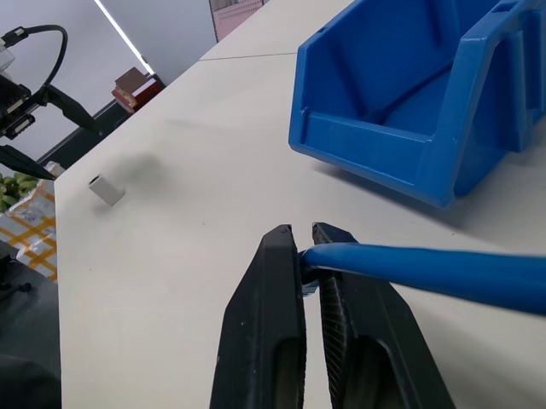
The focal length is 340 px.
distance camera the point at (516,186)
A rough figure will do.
about 15 centimeters
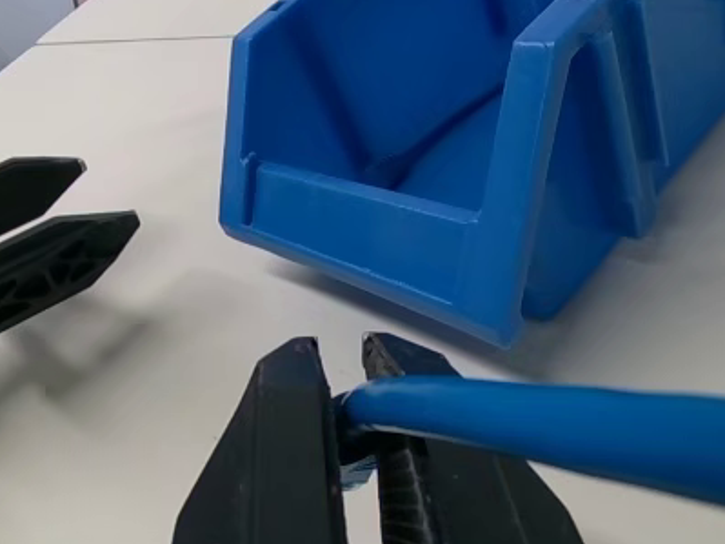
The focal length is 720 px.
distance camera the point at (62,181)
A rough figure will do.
about 30 centimeters
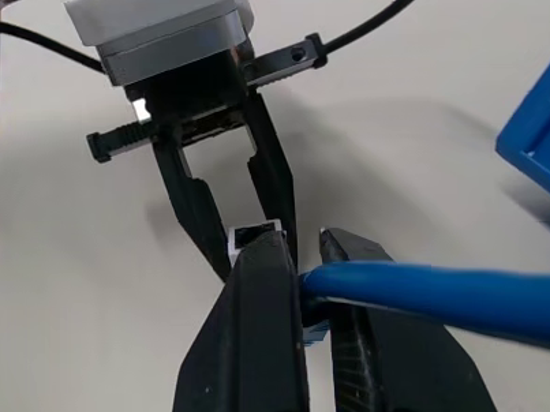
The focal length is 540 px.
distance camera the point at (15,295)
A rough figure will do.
about 24 centimeters
